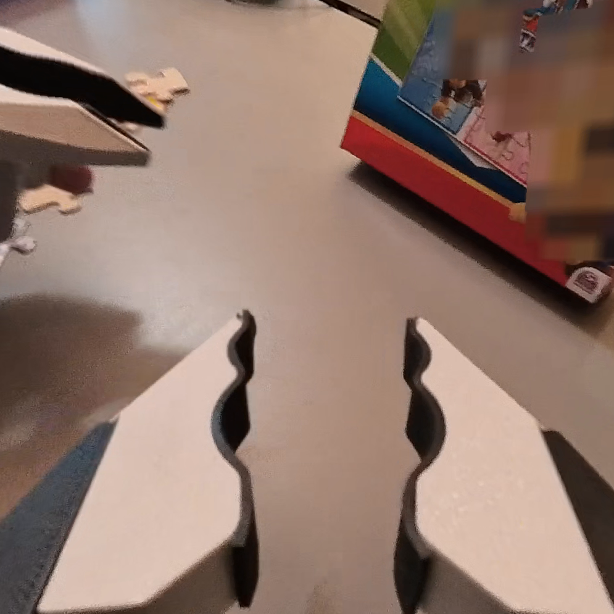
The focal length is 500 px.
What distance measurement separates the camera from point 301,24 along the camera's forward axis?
486 millimetres

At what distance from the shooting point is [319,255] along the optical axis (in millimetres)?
285

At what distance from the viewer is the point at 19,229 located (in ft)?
0.954

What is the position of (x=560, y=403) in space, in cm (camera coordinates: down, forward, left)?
(4.6, 22.1, -11.9)

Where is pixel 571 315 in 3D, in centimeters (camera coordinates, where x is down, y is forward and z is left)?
(0.6, 25.8, -14.2)

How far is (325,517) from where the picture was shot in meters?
0.185

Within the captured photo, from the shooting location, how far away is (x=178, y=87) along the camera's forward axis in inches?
15.62

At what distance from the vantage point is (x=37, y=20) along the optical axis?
47.0 cm

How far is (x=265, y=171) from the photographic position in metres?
0.336

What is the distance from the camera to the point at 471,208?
0.276m

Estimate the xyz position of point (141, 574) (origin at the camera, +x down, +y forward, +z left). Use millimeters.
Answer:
(36, 64, 22)

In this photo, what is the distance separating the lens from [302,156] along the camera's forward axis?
0.349 meters
